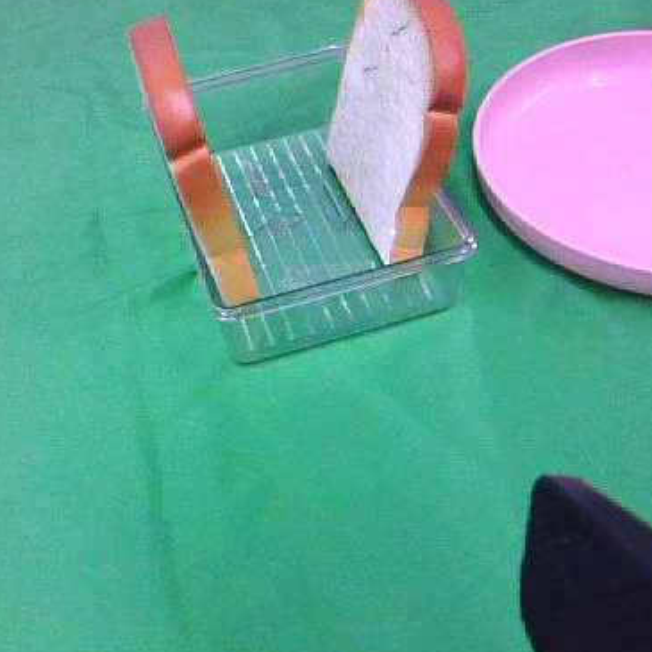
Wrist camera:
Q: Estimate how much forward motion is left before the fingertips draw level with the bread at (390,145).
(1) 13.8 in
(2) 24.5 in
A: (1)
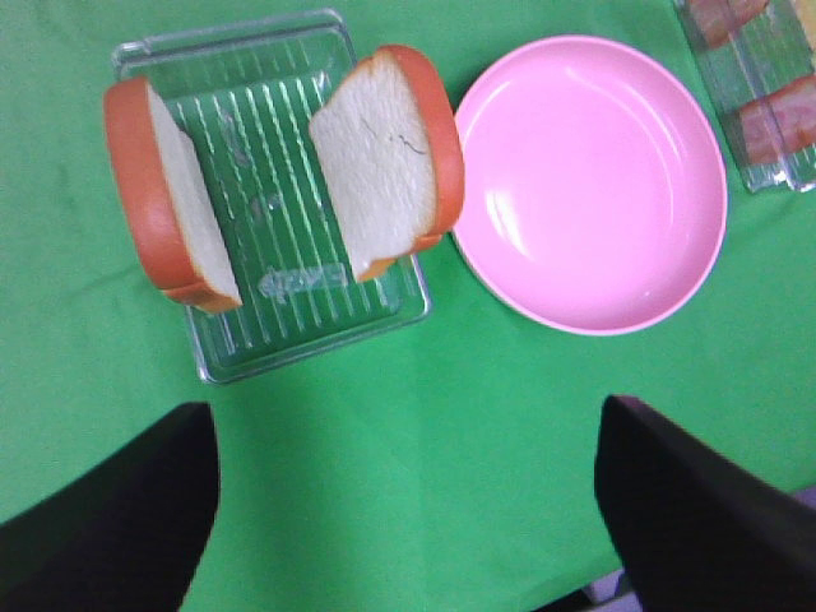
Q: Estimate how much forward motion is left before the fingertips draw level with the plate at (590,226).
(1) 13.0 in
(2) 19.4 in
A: (1)
